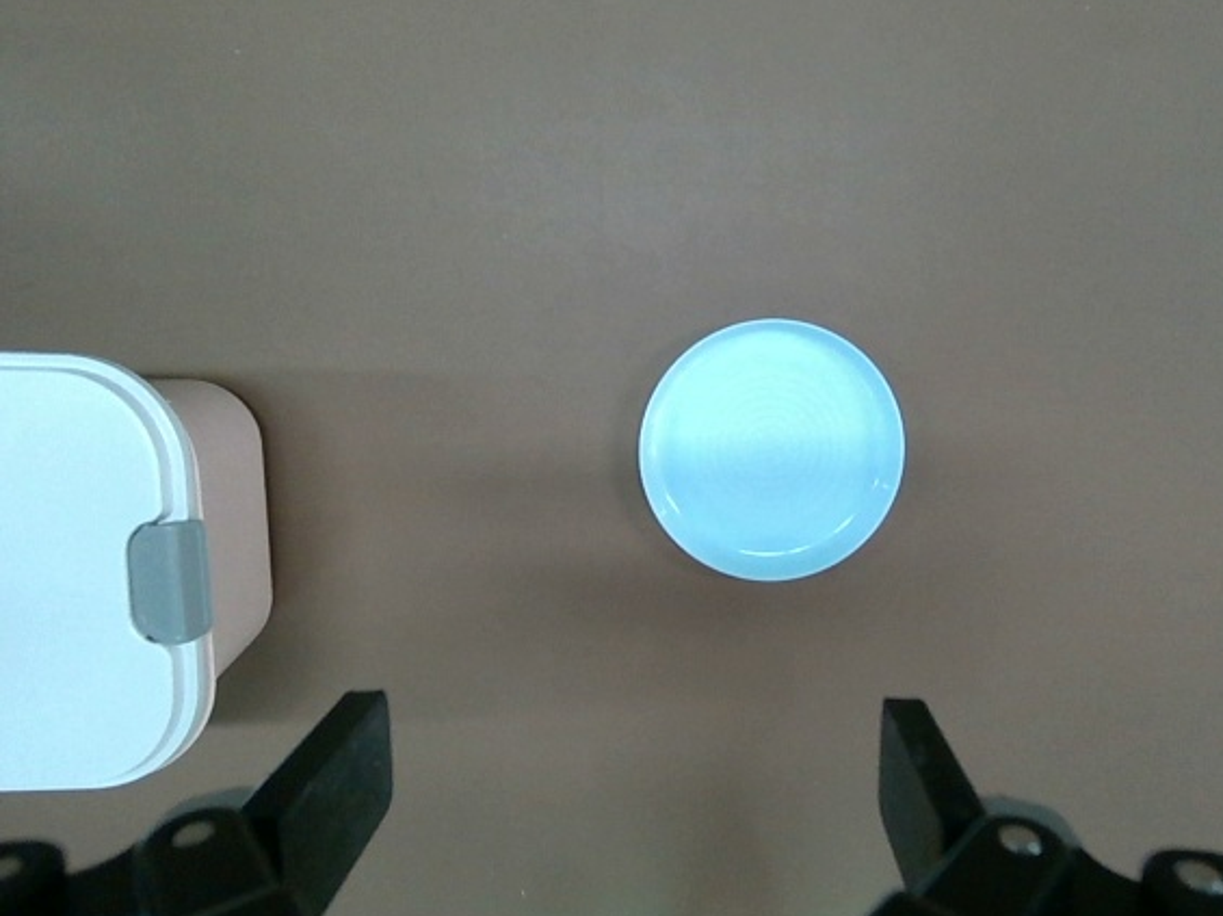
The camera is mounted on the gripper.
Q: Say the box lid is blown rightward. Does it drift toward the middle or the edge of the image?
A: the middle
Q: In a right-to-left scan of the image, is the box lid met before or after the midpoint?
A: after
